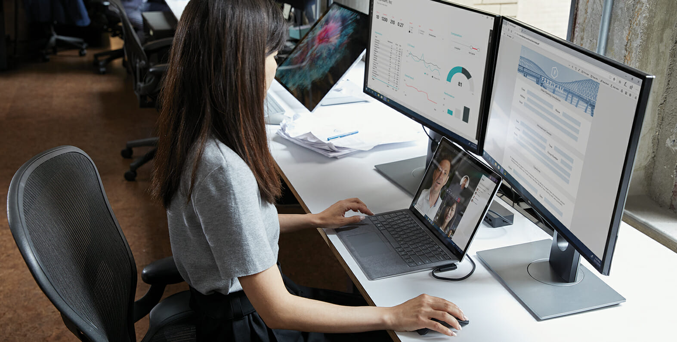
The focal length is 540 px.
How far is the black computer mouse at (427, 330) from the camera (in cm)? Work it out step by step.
Edge pixels: (416, 332), (468, 320)
Real span: about 9.1 cm
Span in the image = sqrt((468 - 416)^2 + (332 - 320)^2) = 53 px
Distance from the camera = focal length * real span / span in the image = 540 * 9.1 / 53 = 92.7 cm
